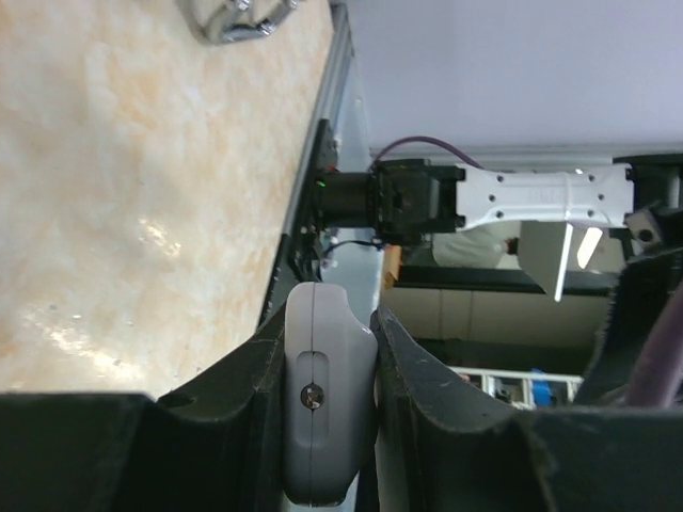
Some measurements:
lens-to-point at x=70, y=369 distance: 18.7 cm
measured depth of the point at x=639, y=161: 47.6 cm
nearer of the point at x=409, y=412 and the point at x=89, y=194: The point at x=409, y=412
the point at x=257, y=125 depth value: 36.8 cm
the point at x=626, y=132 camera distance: 74.6 cm
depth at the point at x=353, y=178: 48.8 cm
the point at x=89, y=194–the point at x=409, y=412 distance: 17.9 cm
